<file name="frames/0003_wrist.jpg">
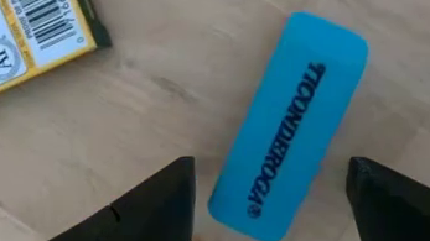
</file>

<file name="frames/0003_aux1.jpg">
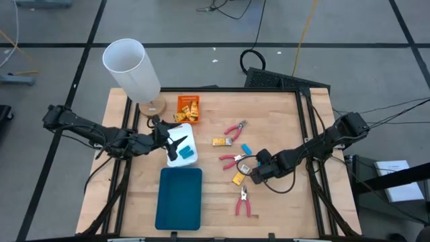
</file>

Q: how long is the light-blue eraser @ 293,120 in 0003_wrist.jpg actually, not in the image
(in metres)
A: 0.057 metres
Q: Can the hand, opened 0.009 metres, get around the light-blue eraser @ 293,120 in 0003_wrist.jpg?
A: Nope
